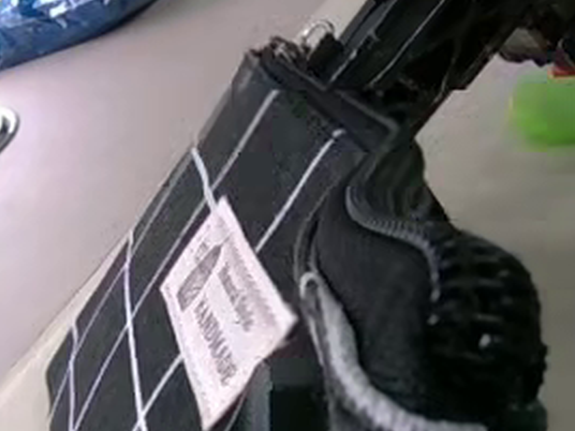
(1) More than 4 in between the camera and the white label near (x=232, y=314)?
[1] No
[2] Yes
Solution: [2]
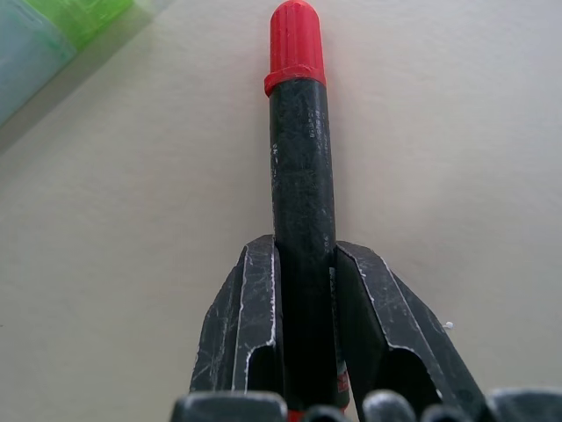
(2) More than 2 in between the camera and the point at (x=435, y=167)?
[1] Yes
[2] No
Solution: [1]
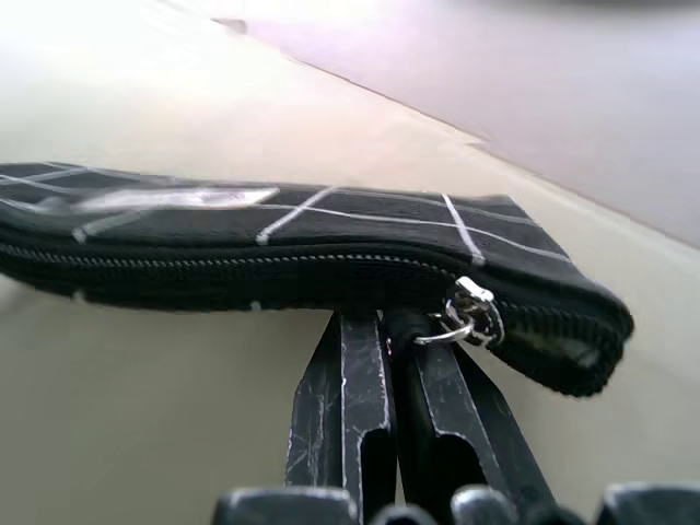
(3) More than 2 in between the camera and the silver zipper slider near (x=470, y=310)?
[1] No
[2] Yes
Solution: [2]
